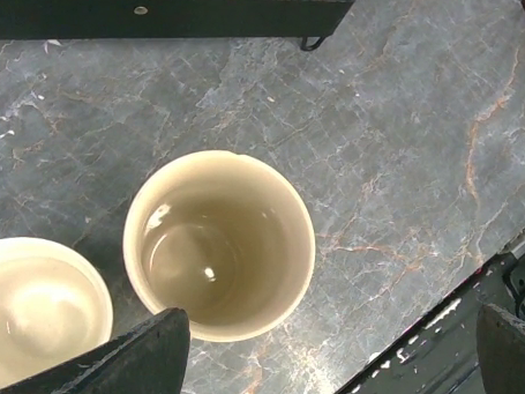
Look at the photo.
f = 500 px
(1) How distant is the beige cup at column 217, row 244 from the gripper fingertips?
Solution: 23.8 cm from the fingertips.
